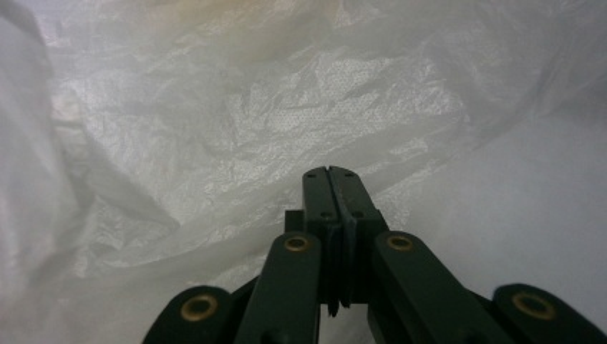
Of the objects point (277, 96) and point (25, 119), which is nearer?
point (277, 96)

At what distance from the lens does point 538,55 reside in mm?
129

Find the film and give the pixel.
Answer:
(251, 92)

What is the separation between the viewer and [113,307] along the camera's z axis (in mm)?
113

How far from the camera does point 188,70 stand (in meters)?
0.163

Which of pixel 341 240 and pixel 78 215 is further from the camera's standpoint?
pixel 78 215

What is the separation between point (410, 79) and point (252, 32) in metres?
0.088

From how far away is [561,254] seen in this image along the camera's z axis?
0.315ft

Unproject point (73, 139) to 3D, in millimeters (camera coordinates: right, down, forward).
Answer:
(-114, -16, 153)

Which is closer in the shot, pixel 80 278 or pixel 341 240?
pixel 341 240

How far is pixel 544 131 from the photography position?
0.114 meters

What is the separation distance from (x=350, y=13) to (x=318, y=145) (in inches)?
3.09

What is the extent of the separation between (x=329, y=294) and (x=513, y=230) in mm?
68

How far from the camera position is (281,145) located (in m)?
0.132

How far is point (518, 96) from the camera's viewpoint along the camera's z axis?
0.401 feet

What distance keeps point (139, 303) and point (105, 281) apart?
1.9cm

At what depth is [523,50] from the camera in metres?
0.132

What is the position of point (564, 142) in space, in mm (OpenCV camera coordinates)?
(94, -11, 111)
